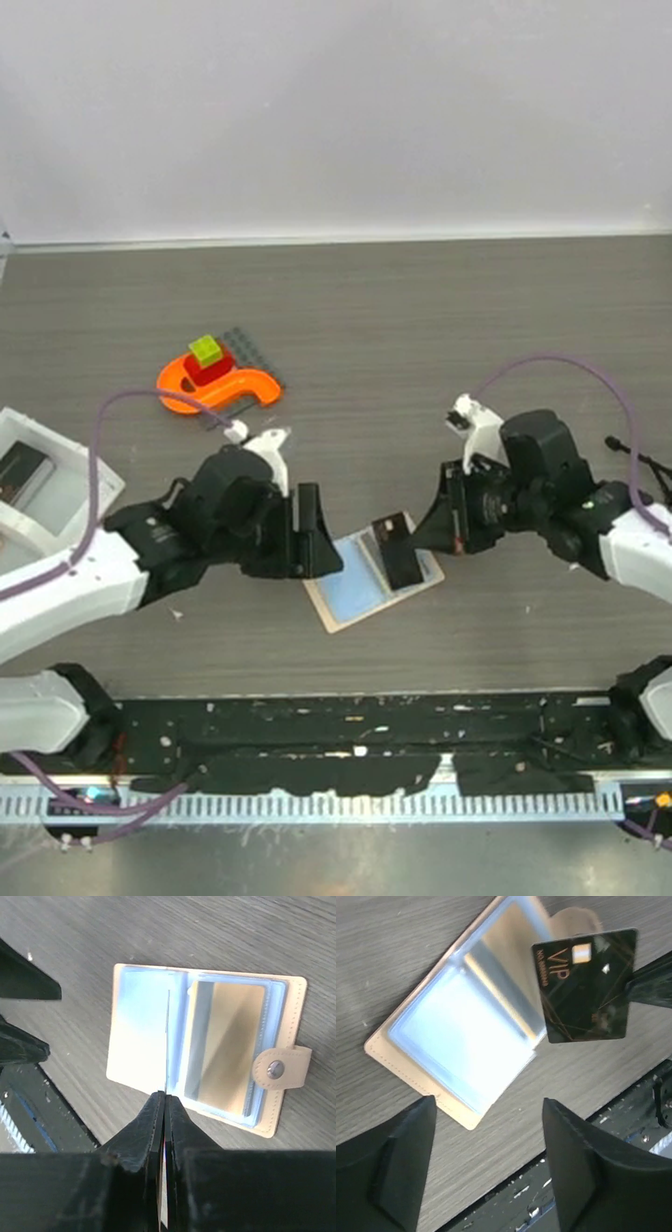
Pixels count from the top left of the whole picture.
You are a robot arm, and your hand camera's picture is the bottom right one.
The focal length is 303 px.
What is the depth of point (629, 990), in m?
0.172
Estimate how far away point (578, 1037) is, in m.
0.203
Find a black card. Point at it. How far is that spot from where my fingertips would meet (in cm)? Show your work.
Where the fingertips would meet: pixel (487, 1101), depth ≈ 14.9 cm
Black card: pixel (585, 983), depth ≈ 17.8 cm
Forward = object depth − fingertip depth = 17.8 − 14.9 = 2.9 cm
Right of the fingertips ≈ 5.7 cm
Down from the fingertips ≈ -6.6 cm
Straight-line distance = √(forward² + right² + down²) = √(2.9² + 5.7² + (-6.6)²) = 9.2 cm
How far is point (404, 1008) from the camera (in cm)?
18.4
